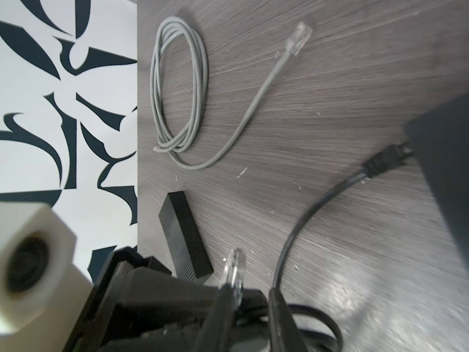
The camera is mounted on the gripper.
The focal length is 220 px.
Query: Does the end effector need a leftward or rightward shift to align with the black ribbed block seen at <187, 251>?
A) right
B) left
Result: B) left
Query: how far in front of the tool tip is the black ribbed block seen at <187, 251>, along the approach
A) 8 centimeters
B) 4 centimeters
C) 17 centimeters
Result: C) 17 centimeters
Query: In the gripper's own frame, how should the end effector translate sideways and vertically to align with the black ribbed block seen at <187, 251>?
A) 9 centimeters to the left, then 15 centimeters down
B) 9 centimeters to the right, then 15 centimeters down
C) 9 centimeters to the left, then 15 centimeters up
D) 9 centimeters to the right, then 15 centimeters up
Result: A) 9 centimeters to the left, then 15 centimeters down
